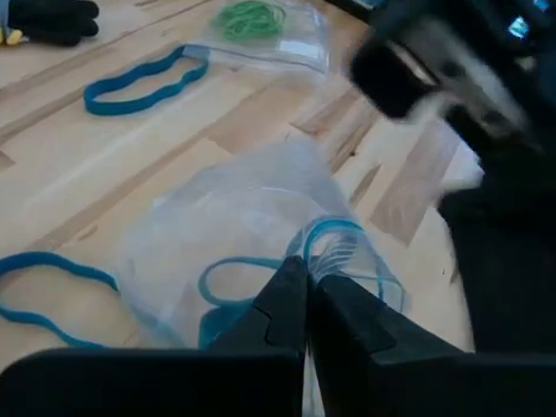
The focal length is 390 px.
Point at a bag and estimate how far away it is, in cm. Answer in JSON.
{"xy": [266, 32], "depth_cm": 50.9}
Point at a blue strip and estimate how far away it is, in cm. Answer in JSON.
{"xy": [126, 107], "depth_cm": 37.7}
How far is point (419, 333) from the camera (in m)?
0.062
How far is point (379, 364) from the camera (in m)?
0.051
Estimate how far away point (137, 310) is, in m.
0.268
